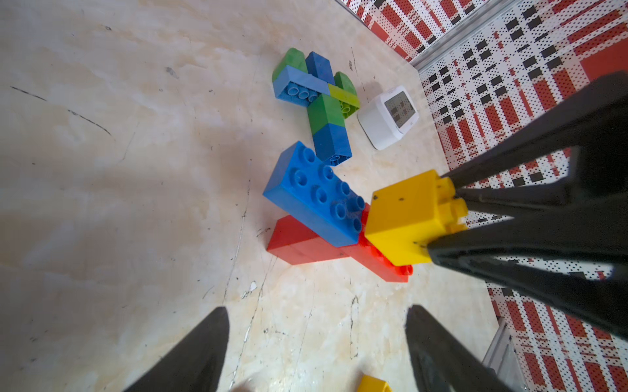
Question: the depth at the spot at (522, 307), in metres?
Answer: Estimated at 0.55 metres.

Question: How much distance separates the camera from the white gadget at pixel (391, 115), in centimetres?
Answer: The white gadget at pixel (391, 115) sits about 35 centimetres away.

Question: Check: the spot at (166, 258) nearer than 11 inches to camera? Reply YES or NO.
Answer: YES

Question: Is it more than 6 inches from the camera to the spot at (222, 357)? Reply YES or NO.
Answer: NO

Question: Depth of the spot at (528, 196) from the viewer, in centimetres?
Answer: The spot at (528, 196) sits about 12 centimetres away.

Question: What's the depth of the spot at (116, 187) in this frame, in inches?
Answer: The camera is 6 inches from the spot at (116, 187).

